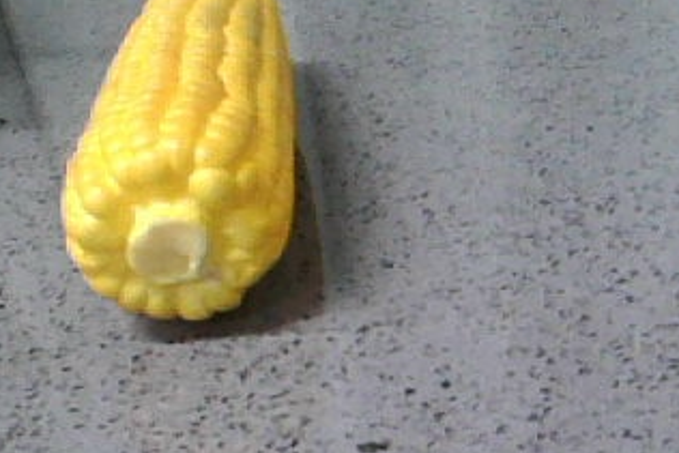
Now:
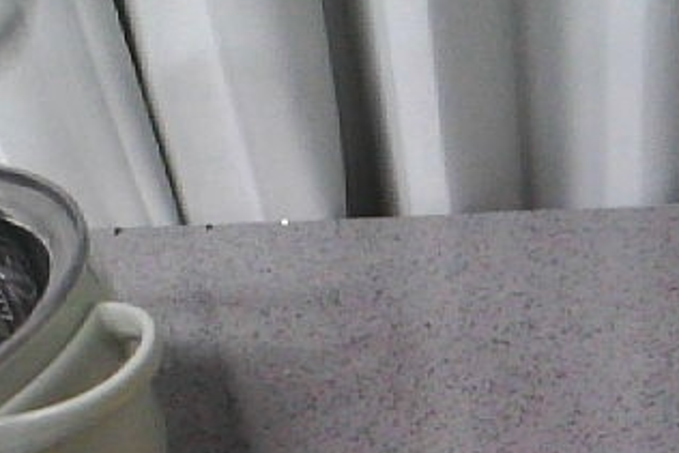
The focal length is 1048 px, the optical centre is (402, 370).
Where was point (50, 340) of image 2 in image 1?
out of view
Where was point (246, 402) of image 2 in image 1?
[16, 3]
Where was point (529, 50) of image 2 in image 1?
out of view
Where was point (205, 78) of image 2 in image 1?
out of view
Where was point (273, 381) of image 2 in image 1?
out of view
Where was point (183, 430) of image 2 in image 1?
out of view
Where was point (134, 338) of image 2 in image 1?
out of view
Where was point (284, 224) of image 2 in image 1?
out of view
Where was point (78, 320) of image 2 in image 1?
out of view
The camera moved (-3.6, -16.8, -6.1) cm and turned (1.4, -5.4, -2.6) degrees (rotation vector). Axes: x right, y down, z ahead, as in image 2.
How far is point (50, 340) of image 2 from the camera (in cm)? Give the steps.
In image 1: out of view, so can't triangulate
Depth by eye ≈ 35.2 cm
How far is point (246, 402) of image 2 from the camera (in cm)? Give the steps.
In image 1: (16, 3)
Lens distortion: small
With the camera's turn undone = (16, 3) rotated by (-1.4, 5.4, 2.6) degrees = (143, 27)
Parallax in y = 27 - 402 = -375 px
Pixels from centre = 27 - 370 = -343 px
Depth = (focal length · move down - pixels from centre · move ahead) / parallax = (1048 · (-16.8) - (-343) · (-6.1)) / (-375) = (-17606.4 - 2092.3) / (-375) = -19698.7 / (-375) = 52.5 cm
